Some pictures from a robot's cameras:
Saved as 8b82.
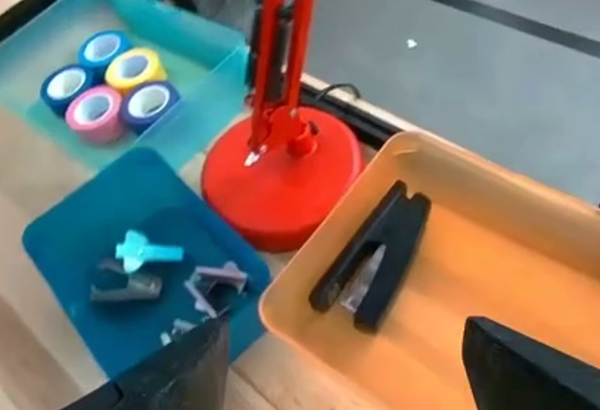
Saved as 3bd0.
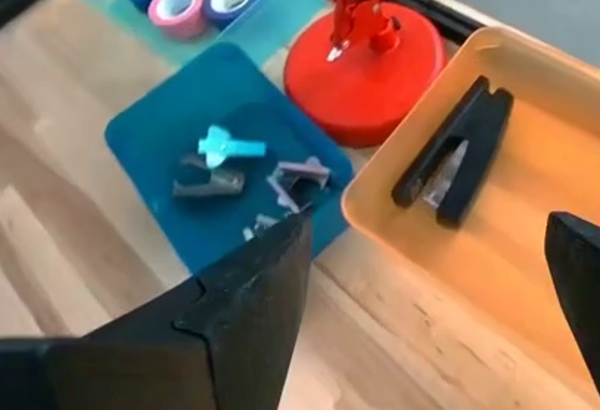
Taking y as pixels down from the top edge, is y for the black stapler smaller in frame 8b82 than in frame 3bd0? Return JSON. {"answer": "no"}
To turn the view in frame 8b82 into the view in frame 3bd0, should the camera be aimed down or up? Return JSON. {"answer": "down"}
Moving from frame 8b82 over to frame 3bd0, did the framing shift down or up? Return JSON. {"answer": "down"}
